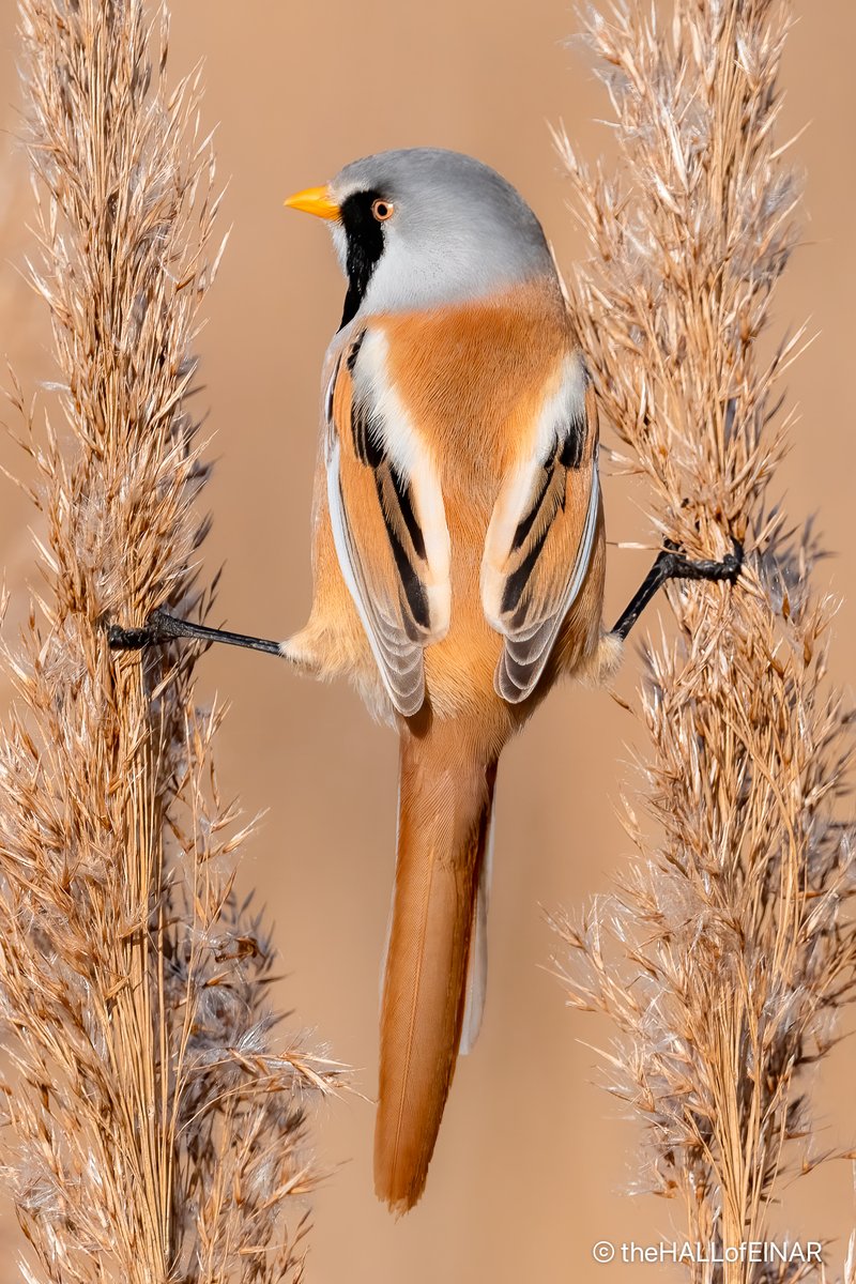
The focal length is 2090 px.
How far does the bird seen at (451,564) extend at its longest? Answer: 14.5 centimeters
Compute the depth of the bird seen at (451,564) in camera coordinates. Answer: 28.2 centimeters
